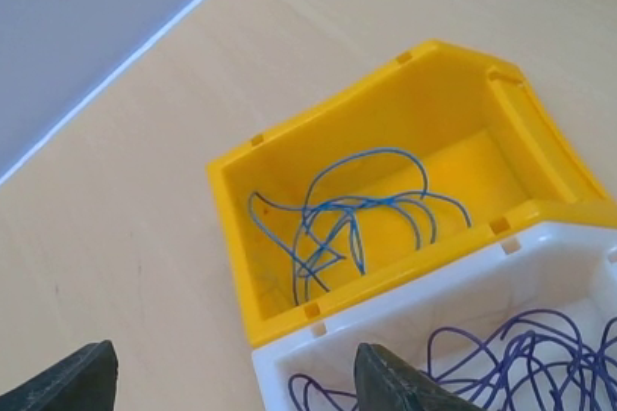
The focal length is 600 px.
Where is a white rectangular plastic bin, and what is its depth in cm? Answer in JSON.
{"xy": [595, 273], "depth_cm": 26.9}
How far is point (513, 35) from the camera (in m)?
0.373
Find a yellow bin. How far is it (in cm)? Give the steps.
Location: (457, 106)
Edge pixels: (225, 233), (554, 126)
Size in the image = sqrt((554 - 225)^2 + (233 - 126)^2) = 346 px
True size: about 17.8 cm
Depth = focal length * true size / size in the image = 600 * 17.8 / 346 = 30.9 cm
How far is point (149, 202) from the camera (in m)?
0.461
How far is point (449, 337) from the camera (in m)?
0.291
